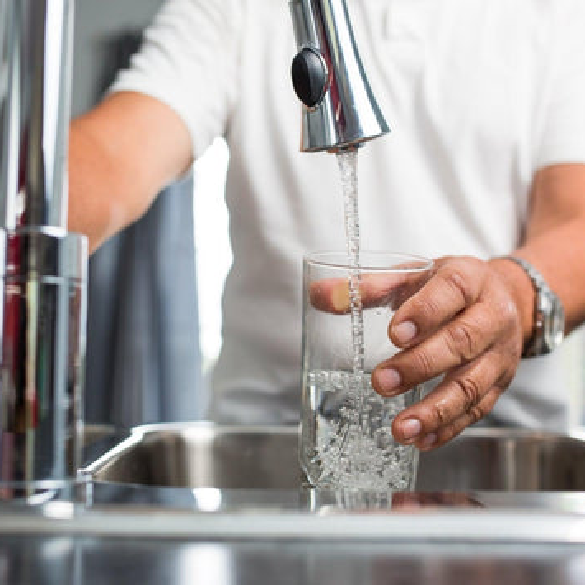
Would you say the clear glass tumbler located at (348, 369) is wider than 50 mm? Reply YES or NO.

YES

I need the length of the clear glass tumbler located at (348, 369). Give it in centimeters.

13.3 cm end to end.

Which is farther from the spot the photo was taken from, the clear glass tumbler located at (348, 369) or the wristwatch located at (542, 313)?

The wristwatch is the farther one.

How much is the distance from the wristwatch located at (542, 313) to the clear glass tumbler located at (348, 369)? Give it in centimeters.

Roughly 22.7 cm.

